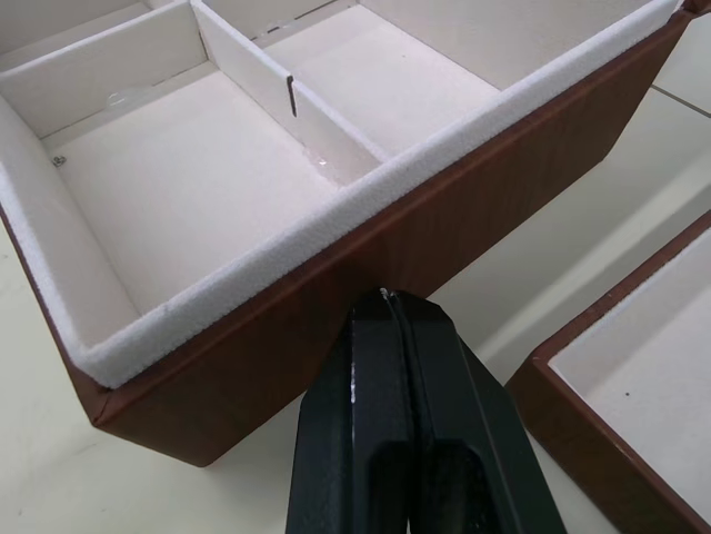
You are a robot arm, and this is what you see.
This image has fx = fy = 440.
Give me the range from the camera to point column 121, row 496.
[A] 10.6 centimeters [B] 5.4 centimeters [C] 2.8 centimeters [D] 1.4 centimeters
A
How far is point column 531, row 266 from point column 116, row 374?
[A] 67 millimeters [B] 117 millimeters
B
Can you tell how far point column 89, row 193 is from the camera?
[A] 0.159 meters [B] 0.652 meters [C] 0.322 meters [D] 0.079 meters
A
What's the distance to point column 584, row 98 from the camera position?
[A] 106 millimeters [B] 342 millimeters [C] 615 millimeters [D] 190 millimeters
A
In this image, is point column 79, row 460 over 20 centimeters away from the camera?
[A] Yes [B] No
B
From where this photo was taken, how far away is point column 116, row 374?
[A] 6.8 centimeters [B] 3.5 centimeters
A
